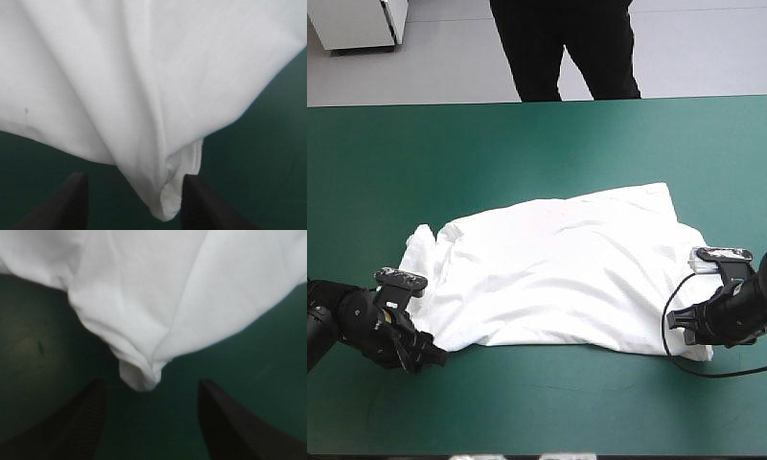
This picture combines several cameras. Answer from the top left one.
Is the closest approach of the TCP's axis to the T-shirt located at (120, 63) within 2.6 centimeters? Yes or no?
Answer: No
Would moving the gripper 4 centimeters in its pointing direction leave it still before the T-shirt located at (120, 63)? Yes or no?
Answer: Yes
